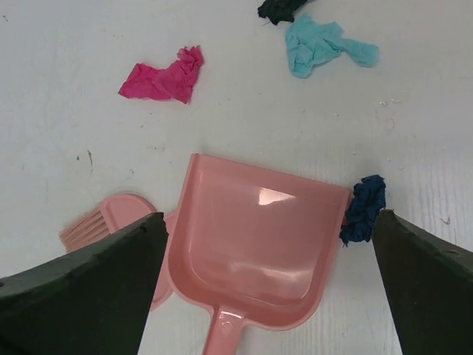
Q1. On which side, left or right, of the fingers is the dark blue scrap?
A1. Right.

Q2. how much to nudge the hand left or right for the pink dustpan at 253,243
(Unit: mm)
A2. Left: 14 mm.

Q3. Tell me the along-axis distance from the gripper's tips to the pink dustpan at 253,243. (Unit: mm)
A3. 75 mm.

